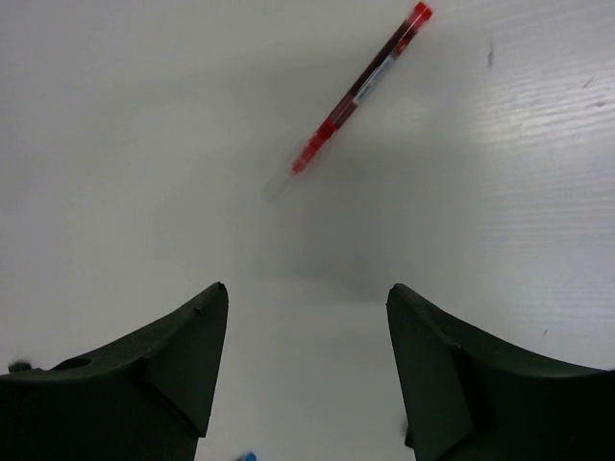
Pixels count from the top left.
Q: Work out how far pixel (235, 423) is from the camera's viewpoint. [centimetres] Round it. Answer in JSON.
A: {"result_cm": 33}
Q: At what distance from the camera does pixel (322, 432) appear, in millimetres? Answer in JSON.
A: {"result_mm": 302}
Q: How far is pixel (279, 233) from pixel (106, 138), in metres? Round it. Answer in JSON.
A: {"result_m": 0.15}
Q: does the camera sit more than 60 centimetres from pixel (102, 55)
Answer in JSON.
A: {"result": false}
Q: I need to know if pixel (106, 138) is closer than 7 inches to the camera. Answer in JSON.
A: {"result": false}
